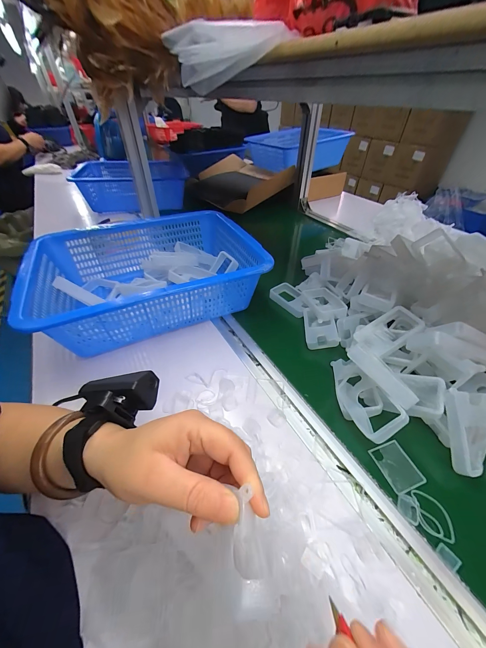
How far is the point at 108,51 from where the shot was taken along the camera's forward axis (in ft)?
1.33

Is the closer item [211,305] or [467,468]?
[467,468]

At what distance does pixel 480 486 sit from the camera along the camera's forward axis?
30.4cm

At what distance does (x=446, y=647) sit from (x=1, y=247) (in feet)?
6.89

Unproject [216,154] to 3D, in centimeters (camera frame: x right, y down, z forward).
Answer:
(-14.3, -91.4, 135.1)

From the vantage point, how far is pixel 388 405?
34.8cm

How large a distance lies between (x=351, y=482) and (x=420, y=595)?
0.10 m

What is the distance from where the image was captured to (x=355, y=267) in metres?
0.51

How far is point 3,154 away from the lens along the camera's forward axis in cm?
172.1

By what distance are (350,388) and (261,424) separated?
14.1 centimetres

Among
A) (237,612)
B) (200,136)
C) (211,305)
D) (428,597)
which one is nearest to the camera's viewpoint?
(237,612)

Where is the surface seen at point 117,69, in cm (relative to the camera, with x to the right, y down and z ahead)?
(-21.3, -43.2, 42.5)

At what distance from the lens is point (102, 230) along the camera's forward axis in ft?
1.79

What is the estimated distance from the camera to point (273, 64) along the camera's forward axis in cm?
35.1

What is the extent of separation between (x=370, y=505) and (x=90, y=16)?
76.0cm

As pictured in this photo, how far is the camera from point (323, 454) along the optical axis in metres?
0.31

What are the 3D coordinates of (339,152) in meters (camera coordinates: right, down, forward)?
(0.419, -0.746, 1.090)

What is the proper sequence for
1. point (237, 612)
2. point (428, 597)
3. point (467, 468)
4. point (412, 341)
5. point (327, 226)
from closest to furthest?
point (237, 612) < point (428, 597) < point (467, 468) < point (412, 341) < point (327, 226)

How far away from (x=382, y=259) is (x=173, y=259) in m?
0.41

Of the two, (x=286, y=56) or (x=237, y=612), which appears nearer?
(x=237, y=612)

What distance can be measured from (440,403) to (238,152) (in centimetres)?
147.8

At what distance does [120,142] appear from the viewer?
1642mm

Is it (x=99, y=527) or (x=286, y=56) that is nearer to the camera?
(x=99, y=527)
